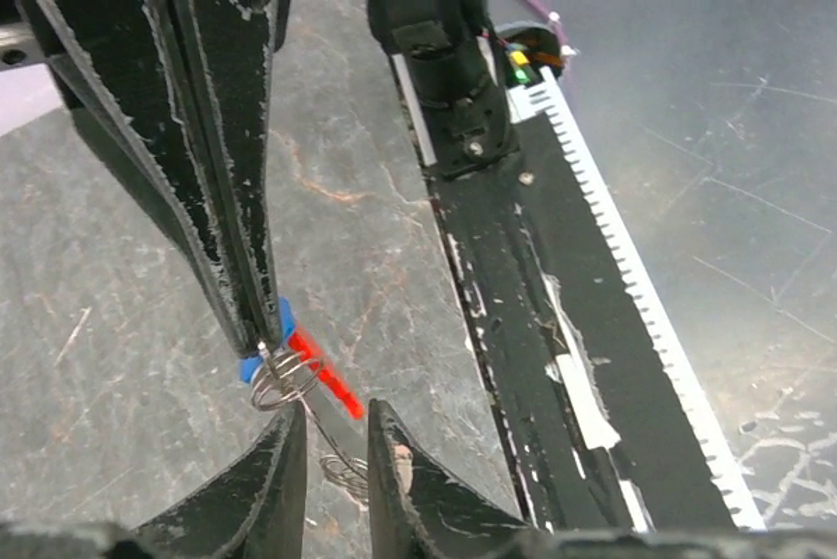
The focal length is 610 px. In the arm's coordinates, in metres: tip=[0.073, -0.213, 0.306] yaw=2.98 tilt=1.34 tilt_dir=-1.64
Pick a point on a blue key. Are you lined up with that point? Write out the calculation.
Blue key: at (252, 370)
Spot straight below the gripper: (509, 540)
Gap right in the picture ≈ -0.020 m
Gap up in the picture ≈ 0.013 m
Picture right, in the arm's axes = (cos(yaw), sin(yaw)) = (cos(2.98), sin(2.98)) = (-0.987, 0.161)
Picture up, in the arm's axes = (-sin(yaw), cos(yaw)) = (-0.161, -0.987)
Move = gap right · picture right + gap up · picture up = -0.020 · (-0.987, 0.161) + 0.013 · (-0.161, -0.987) = (0.018, -0.016) m
Goal = tip + move = (0.073, -0.213) + (0.018, -0.016) = (0.091, -0.229) m
Length of the move = √(0.018² + (-0.016)²) = 0.024 m
Lined up (within 0.02 m)? 0.024 ≥ 0.02, so no
